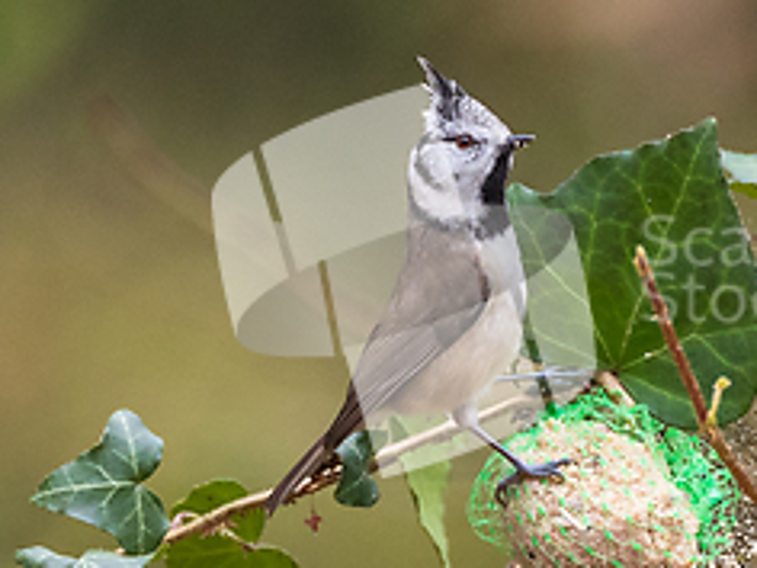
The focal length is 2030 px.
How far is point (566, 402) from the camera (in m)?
0.581
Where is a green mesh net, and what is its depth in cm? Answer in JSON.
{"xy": [611, 502], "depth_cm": 53.8}
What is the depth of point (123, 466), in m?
0.544
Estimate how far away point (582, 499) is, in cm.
53.9
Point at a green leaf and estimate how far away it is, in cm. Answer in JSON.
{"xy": [681, 261], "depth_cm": 53.5}
